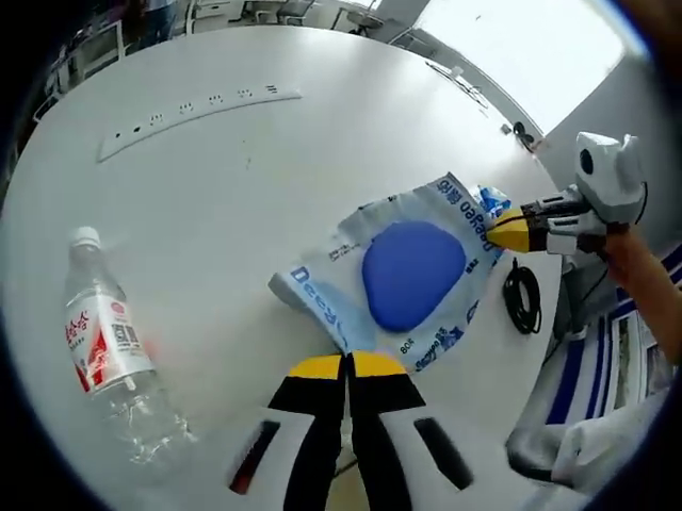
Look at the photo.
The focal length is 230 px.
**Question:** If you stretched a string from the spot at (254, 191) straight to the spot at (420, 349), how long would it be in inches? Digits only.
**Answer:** 7.2

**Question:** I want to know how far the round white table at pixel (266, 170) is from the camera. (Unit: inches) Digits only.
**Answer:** 7.5

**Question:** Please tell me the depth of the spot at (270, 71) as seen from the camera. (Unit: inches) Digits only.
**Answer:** 10.6

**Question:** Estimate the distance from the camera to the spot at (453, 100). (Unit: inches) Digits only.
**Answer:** 22.1

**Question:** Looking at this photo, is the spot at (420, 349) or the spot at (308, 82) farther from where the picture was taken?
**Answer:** spot at (308, 82)

